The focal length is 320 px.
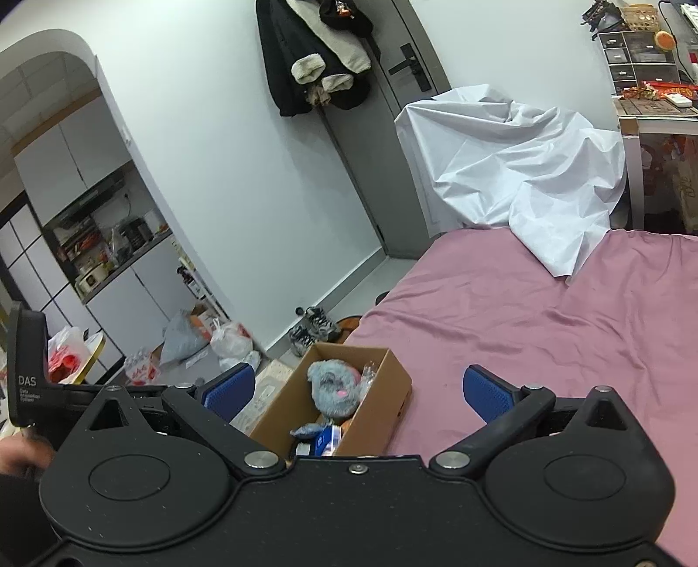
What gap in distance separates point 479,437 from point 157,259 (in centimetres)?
259.9

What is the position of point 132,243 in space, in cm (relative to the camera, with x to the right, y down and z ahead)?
(-179.5, -35.2, 213.8)

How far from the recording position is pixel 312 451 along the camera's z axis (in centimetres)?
42.5

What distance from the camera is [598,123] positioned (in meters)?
0.709

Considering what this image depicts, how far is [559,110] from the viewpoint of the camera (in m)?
0.734

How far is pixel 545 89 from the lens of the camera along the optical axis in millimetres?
771

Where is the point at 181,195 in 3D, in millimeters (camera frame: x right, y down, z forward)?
(-741, -386, 1192)

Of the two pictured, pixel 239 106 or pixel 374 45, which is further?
pixel 239 106

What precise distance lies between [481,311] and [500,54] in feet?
2.912

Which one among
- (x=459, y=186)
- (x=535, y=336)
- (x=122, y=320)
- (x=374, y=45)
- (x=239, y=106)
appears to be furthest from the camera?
(x=122, y=320)

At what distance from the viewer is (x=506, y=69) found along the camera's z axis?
0.817 m

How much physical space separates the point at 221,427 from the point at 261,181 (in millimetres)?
1506

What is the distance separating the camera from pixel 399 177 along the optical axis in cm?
150.0

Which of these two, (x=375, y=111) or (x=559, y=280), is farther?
(x=375, y=111)

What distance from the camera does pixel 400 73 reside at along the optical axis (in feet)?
3.616

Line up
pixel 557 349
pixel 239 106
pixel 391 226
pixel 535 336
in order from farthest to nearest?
pixel 391 226 → pixel 239 106 → pixel 535 336 → pixel 557 349

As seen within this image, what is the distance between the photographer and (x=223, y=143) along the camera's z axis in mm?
1260

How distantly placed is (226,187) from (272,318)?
656 mm

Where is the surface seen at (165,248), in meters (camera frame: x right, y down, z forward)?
(-1.466, -0.294, 2.170)

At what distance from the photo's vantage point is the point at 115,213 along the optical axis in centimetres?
219.0

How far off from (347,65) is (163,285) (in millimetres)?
2021

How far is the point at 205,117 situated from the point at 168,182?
1.084ft

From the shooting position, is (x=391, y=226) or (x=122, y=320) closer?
(x=391, y=226)
